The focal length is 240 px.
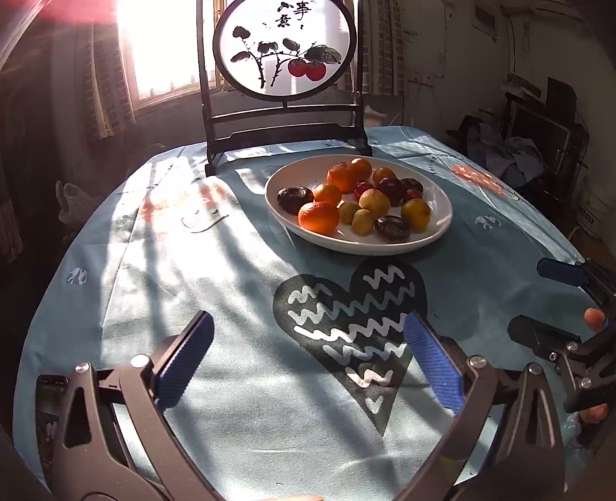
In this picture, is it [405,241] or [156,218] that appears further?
[156,218]

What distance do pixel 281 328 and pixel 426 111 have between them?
4.533 ft

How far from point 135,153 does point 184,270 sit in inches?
44.20

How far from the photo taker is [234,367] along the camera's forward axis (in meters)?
0.160

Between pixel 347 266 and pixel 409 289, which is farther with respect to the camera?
pixel 347 266

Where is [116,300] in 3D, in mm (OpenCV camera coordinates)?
(-216, 63, 197)

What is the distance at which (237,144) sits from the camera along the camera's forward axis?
480 mm

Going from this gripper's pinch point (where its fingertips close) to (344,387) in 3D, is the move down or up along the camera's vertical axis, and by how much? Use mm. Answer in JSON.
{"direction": "down", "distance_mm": 70}

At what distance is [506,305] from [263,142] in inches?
20.81

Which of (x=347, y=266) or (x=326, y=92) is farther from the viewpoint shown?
(x=326, y=92)

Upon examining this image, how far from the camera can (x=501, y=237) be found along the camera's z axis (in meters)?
0.249

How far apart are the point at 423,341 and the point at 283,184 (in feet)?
0.982

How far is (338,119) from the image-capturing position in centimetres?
104.9

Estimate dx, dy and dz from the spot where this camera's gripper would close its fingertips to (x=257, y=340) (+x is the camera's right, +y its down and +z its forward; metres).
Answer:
(-0.041, 0.044, 0.049)

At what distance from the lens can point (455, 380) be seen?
0.059 m

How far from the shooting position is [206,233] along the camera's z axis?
28.7 cm

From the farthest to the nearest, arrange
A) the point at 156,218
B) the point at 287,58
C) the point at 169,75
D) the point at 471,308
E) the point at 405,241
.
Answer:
the point at 169,75, the point at 287,58, the point at 156,218, the point at 405,241, the point at 471,308

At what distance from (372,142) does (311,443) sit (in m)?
0.649

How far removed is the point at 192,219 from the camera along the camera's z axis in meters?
0.311

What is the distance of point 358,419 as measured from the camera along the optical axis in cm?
12.8

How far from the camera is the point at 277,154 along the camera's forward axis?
494 millimetres

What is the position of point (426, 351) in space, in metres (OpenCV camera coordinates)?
(0.050, 0.046, 0.085)

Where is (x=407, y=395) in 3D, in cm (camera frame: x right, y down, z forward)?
(7.3, 11.2, 13.8)

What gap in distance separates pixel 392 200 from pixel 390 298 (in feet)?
0.504

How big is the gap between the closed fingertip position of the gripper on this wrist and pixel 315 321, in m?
0.074

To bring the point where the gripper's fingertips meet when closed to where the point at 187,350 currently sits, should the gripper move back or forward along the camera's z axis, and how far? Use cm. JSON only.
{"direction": "back", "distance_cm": 5.1}

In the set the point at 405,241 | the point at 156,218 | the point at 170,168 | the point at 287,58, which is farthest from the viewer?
the point at 170,168
